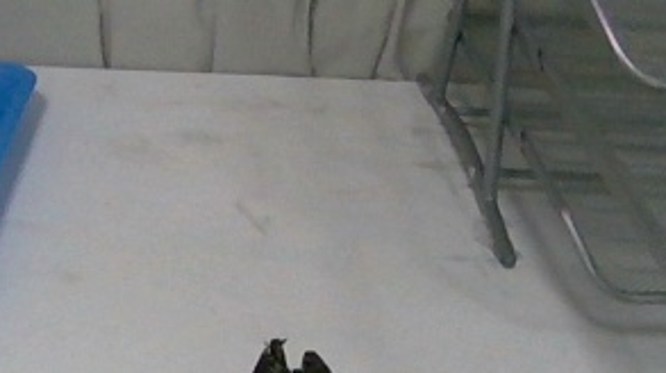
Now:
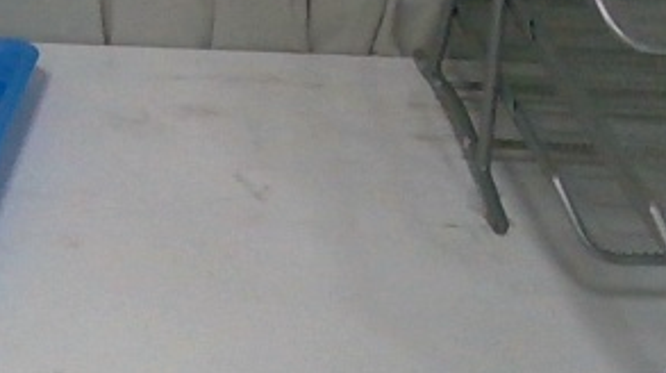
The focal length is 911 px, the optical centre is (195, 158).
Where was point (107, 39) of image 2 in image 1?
[107, 63]
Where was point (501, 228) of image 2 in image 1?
[508, 261]
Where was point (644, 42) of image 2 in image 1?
[655, 75]
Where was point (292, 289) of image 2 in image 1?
[294, 327]
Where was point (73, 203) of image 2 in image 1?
[71, 235]
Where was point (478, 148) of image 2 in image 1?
[484, 178]
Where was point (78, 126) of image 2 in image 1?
[76, 153]
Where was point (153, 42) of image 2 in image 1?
[153, 65]
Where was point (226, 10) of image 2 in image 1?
[227, 34]
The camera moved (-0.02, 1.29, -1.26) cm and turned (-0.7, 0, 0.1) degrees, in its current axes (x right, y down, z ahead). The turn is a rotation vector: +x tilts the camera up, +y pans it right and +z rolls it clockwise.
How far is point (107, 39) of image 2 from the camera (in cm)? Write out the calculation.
Same point in image 1: (107, 63)
Lens distortion: small
Corrected for the turn = (107, 63) rotated by (0.7, 0, -0.1) degrees = (107, 52)
Shift in y = 52 - 39 = 13 px
Pixels from centre = 52 - 158 = -106 px
Depth = (focal length * move down - pixels from centre * move ahead) / shift = (911 * 1.29 - (-106) * (-1.26)) / 13 = (1175.19 - 133.56) / 13 = 1041.63 / 13 = 80.1 cm
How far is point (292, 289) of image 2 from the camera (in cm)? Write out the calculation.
Same point in image 1: (294, 327)
Lens distortion: small
Corrected for the turn = (294, 327) rotated by (0.7, 0, -0.1) degrees = (294, 315)
Shift in y = 315 - 289 = 26 px
Pixels from centre = 315 - 158 = 157 px
Depth = (focal length * move down - pixels from centre * move ahead) / shift = (911 * 1.29 - 157 * (-1.26)) / 26 = (1175.19 - (-197.82)) / 26 = 1373.01 / 26 = 52.8 cm
